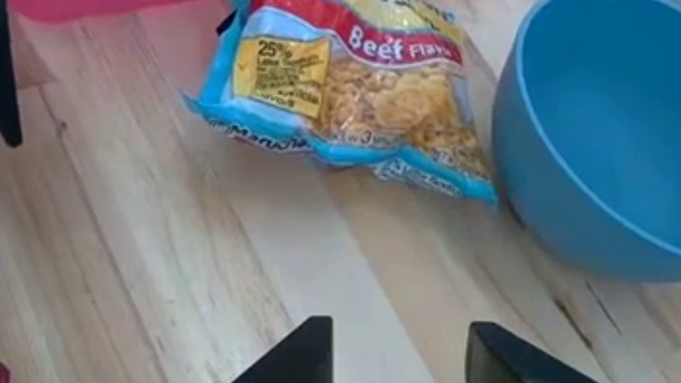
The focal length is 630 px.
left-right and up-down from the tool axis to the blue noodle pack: Left by 1.1 centimeters, then up by 2.4 centimeters
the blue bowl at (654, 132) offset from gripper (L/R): Right by 15.5 centimeters
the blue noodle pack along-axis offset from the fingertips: 17.6 centimeters
